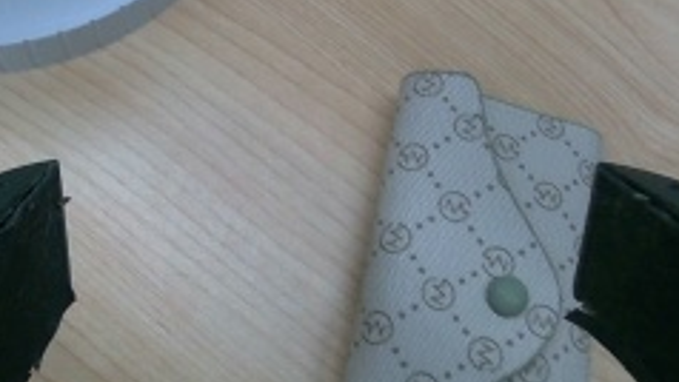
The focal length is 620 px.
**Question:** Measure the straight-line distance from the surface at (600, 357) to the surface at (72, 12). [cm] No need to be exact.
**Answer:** 19

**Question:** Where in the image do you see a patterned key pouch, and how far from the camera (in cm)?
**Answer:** (469, 272), 17cm

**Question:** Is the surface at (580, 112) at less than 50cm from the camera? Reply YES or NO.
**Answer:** YES

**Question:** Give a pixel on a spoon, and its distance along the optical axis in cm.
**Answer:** not in this picture

